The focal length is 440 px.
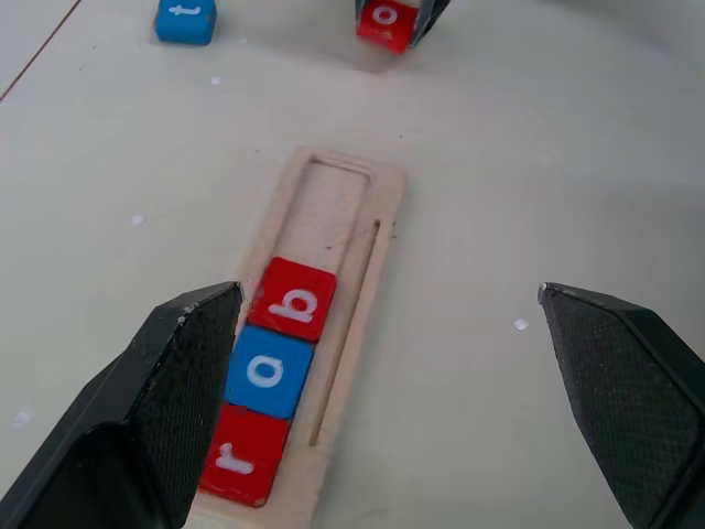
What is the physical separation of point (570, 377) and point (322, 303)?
4.45 inches

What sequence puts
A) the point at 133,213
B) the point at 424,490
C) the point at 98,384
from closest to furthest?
the point at 98,384 → the point at 424,490 → the point at 133,213

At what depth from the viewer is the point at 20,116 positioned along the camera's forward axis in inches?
8.40

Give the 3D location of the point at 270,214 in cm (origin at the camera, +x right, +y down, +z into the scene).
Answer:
(-3.8, -2.4, 20.4)

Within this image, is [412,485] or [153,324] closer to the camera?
[153,324]

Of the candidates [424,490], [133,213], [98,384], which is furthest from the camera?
[133,213]

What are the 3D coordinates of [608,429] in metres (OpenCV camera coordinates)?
(0.046, 0.029, 0.076)

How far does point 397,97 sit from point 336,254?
10.1 centimetres

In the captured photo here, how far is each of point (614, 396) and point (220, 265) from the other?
0.162 metres

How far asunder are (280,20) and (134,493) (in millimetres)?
262

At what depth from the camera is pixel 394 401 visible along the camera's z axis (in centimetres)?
17.9

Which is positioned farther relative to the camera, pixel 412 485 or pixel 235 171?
pixel 235 171

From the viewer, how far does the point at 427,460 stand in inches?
6.73

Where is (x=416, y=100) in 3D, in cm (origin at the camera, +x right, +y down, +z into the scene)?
(3.7, -9.2, 24.0)

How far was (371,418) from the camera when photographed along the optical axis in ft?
0.578

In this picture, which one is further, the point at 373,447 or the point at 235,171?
the point at 235,171

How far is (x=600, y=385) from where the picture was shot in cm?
7.8

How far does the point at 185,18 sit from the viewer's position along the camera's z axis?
0.782ft

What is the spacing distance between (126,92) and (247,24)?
0.080 m

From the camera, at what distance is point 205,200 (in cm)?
20.6

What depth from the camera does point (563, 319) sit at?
9.2cm

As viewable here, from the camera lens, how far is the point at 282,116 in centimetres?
22.7

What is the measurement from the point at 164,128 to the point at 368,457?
18.3cm
